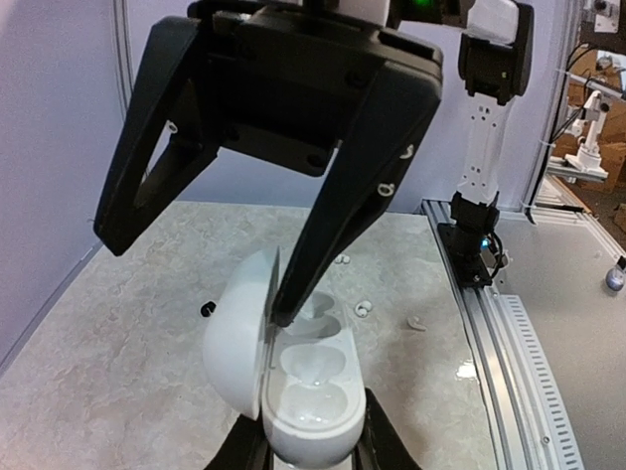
In this image, is the surface at (329, 104) over 6 inches away from the camera?
no

In this image, is the surface at (405, 223) over 70 inches away from the camera?
no

In this image, is the surface at (172, 28) over 2 inches away from the camera?
yes

In this image, is the surface at (52, 94) over 30 inches away from the camera?
no

In this image, is the surface at (395, 91) over 4.7 inches away from the camera?
no

